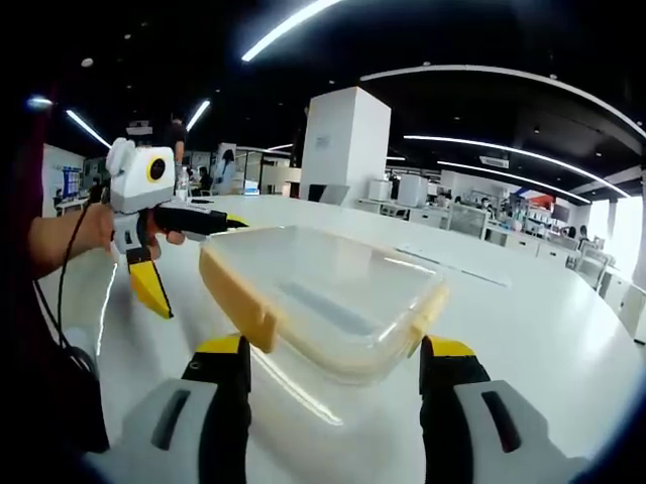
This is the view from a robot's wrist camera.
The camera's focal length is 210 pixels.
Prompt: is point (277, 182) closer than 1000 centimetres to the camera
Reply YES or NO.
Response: YES

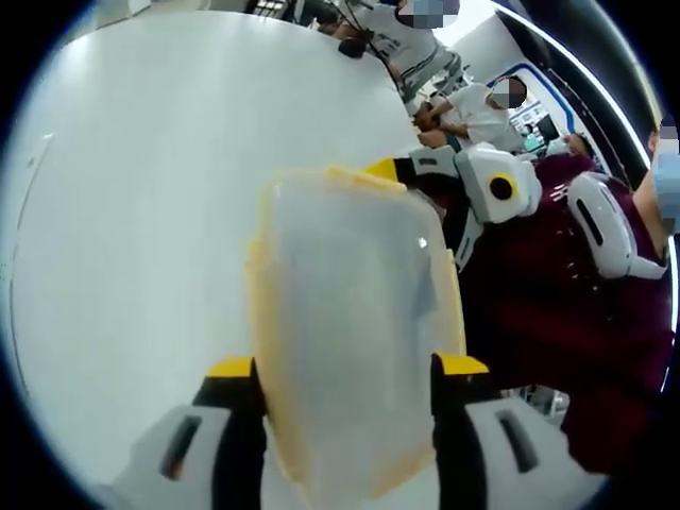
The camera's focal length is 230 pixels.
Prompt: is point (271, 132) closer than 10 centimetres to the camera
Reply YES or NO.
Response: NO

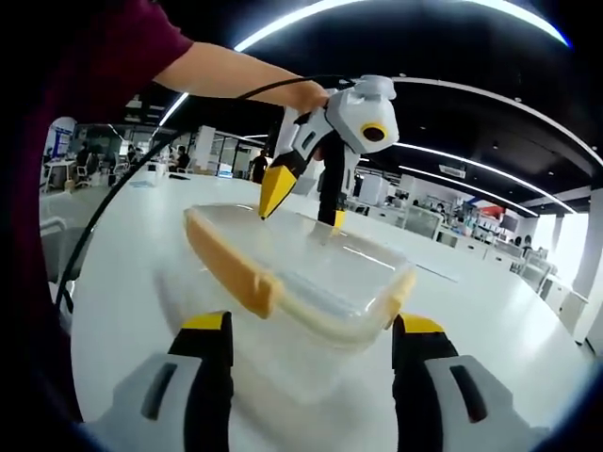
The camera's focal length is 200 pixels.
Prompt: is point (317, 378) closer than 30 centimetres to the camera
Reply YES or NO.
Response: YES

